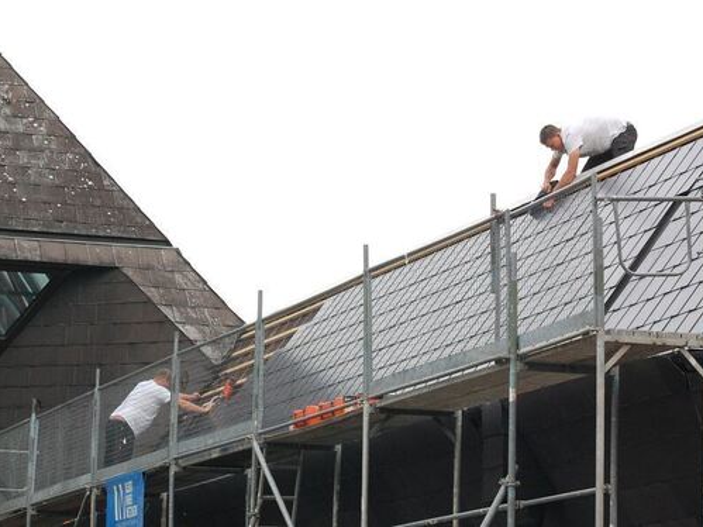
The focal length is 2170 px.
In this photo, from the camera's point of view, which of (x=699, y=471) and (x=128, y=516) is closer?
(x=699, y=471)

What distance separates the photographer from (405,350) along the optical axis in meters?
18.9

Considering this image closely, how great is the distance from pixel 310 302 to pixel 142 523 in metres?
3.20

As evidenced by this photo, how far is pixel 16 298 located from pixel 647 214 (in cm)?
1363

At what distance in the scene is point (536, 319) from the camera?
16582 millimetres

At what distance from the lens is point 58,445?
26.2 m

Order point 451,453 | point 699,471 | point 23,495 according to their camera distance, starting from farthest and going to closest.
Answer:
point 23,495 > point 451,453 > point 699,471

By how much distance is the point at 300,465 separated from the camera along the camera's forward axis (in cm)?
2102

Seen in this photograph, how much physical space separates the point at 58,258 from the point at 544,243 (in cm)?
1375

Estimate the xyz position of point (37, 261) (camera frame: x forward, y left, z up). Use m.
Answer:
(29.29, 4.22, 0.03)

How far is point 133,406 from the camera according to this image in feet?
77.0

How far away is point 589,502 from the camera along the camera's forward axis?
57.3 ft

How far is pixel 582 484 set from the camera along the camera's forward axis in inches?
693

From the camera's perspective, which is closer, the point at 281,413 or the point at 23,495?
the point at 281,413

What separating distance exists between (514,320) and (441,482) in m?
4.14

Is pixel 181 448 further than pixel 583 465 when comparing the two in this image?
Yes

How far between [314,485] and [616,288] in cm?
534

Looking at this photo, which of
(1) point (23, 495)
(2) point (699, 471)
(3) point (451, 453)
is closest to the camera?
(2) point (699, 471)

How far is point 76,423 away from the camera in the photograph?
84.5 ft

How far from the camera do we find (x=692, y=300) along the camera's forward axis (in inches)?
650

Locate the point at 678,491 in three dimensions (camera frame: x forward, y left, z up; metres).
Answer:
(16.40, -2.47, -1.72)

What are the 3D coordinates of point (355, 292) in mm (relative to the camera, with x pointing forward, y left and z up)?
(21301, -41, -283)

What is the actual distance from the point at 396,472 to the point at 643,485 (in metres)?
4.24
